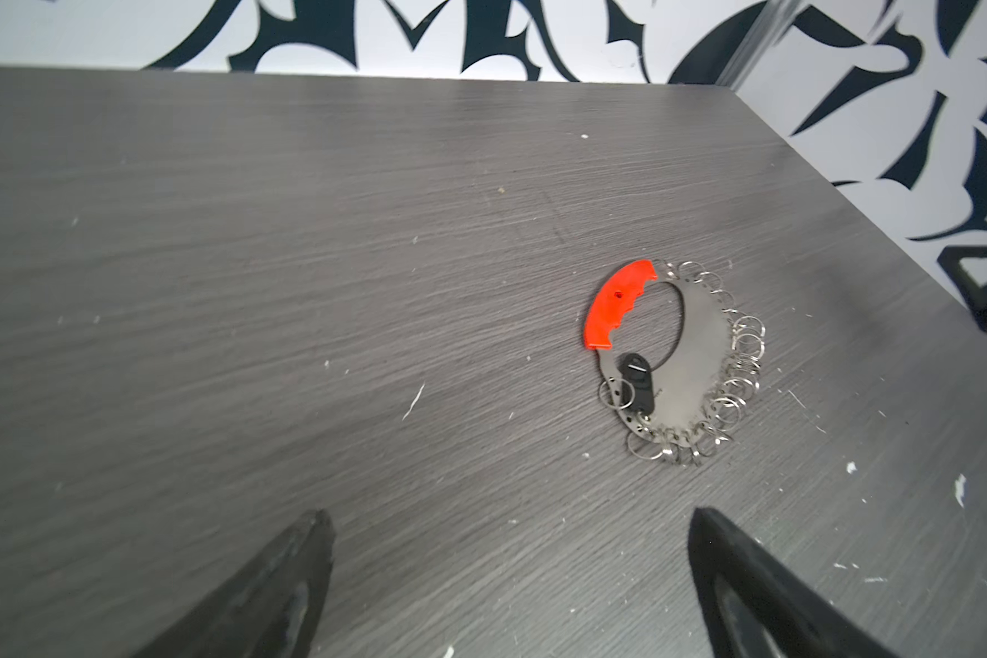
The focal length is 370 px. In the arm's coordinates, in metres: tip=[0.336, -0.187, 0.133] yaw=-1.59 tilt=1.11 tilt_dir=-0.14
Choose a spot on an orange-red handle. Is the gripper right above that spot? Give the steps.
Orange-red handle: pixel (615, 304)
Spot straight below the gripper: (444, 574)
Offset right in the picture: about 0.124 m
Offset up in the picture: about 0.178 m
Picture right, in the arm's axes = (cos(yaw), sin(yaw)) = (cos(-1.59), sin(-1.59)) = (-0.019, -1.000)
Picture up, in the arm's axes = (-sin(yaw), cos(yaw)) = (1.000, -0.019)
Move = offset right * picture right + offset up * picture up = 0.124 * (-0.019, -1.000) + 0.178 * (1.000, -0.019) = (0.176, -0.127) m
New position = tip + move = (0.336, -0.187) + (0.176, -0.127) = (0.512, -0.314) m
Length of the move = sqrt(0.176^2 + (-0.127)^2) = 0.217 m
Lined up (within 0.02 m)? 0.217 >= 0.02, so no
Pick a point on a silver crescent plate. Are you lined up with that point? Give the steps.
Silver crescent plate: pixel (695, 347)
Spot straight below the gripper: (444, 574)
Offset right in the picture: about 0.195 m
Offset up in the picture: about 0.153 m
Picture right, in the arm's axes = (cos(yaw), sin(yaw)) = (cos(-1.59), sin(-1.59)) = (-0.019, -1.000)
Picture up, in the arm's axes = (-sin(yaw), cos(yaw)) = (1.000, -0.019)
Move = offset right * picture right + offset up * picture up = 0.195 * (-0.019, -1.000) + 0.153 * (1.000, -0.019) = (0.149, -0.198) m
New position = tip + move = (0.336, -0.187) + (0.149, -0.198) = (0.485, -0.385) m
Length of the move = sqrt(0.149^2 + (-0.198)^2) = 0.248 m
Lined up (within 0.02 m)? 0.248 >= 0.02, so no
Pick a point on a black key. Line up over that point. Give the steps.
Black key: pixel (637, 382)
Spot straight below the gripper: (444, 574)
Offset right in the picture: about 0.133 m
Offset up in the picture: about 0.115 m
Picture right, in the arm's axes = (cos(yaw), sin(yaw)) = (cos(-1.59), sin(-1.59)) = (-0.019, -1.000)
Picture up, in the arm's axes = (-sin(yaw), cos(yaw)) = (1.000, -0.019)
Move = offset right * picture right + offset up * picture up = 0.133 * (-0.019, -1.000) + 0.115 * (1.000, -0.019) = (0.112, -0.135) m
New position = tip + move = (0.336, -0.187) + (0.112, -0.135) = (0.448, -0.322) m
Length of the move = sqrt(0.112^2 + (-0.135)^2) = 0.175 m
Lined up before moving (within 0.02 m)? 0.175 >= 0.02, so no
